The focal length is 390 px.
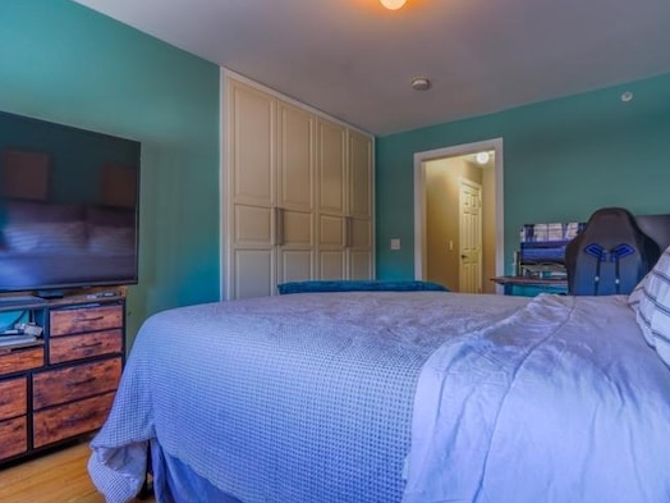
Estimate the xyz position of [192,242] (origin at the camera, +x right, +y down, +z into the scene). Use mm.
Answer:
(-1066, -67, 3038)

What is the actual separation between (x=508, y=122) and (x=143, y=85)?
11.0ft

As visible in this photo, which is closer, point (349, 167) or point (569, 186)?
point (569, 186)

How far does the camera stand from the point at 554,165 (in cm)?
371

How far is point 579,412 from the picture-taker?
59cm

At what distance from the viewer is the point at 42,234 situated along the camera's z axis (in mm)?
2150

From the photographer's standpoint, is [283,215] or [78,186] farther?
[283,215]

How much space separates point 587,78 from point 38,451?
14.9 feet

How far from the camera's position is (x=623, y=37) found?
103 inches

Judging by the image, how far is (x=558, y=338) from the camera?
887mm

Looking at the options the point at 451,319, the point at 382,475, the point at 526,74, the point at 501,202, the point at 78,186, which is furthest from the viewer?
the point at 501,202

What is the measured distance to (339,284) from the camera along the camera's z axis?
8.16 ft

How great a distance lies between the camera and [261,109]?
356 centimetres

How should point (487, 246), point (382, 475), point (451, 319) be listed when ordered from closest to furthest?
point (382, 475) < point (451, 319) < point (487, 246)

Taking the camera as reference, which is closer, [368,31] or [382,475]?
[382,475]

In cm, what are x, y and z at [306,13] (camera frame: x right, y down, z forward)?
(-17, -149, 247)

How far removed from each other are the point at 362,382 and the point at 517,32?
278 cm

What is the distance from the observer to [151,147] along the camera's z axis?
279 centimetres

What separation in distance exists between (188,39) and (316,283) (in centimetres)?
195

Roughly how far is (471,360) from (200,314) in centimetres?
100

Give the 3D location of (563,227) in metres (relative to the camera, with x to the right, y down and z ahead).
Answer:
(2.01, -0.21, 3.32)

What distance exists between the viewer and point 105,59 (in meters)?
2.58

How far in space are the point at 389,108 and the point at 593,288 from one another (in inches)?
102
